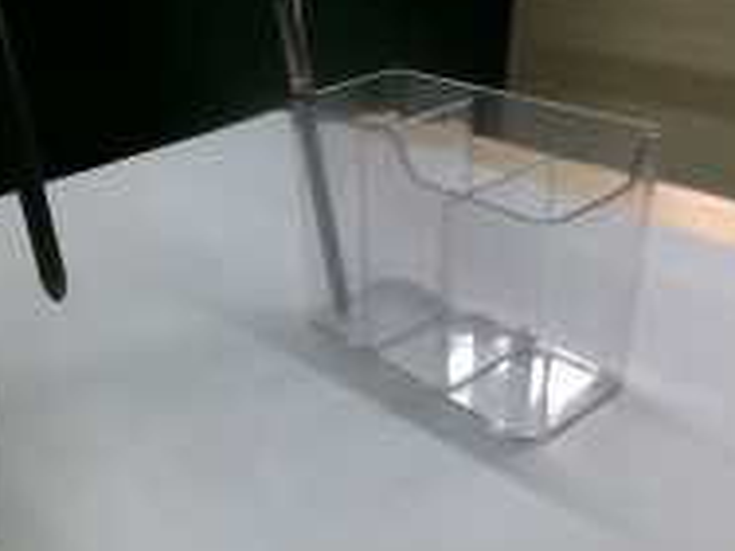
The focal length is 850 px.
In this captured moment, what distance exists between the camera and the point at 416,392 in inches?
12.91

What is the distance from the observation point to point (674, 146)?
1612 mm

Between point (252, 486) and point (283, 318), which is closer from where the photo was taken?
point (252, 486)

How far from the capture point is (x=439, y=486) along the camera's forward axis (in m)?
0.281

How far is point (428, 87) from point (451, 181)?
0.134ft

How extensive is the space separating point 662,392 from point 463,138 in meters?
0.123

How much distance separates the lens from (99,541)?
26.1 centimetres

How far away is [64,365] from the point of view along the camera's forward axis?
1.164ft

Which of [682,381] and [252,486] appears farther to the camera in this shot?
[682,381]

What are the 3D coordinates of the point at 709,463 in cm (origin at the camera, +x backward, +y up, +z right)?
(-28.8, -6.3, 11.3)

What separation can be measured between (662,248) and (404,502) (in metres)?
0.220

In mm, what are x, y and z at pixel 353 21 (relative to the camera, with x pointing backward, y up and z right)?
(-1158, 339, -21)

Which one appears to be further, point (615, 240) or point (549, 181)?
point (549, 181)

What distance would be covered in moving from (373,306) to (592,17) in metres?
1.447

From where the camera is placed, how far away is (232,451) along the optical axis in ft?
0.985

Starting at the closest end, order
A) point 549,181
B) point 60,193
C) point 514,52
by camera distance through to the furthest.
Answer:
point 549,181, point 60,193, point 514,52

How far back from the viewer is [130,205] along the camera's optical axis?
51.6 centimetres

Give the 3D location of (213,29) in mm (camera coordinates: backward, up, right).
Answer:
(-999, 288, -183)

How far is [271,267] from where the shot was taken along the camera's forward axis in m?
0.428

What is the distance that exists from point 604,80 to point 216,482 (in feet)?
5.010

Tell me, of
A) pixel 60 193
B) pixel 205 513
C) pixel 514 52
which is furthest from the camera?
pixel 514 52

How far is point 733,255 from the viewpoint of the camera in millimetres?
420

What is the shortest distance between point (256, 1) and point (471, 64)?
0.438m
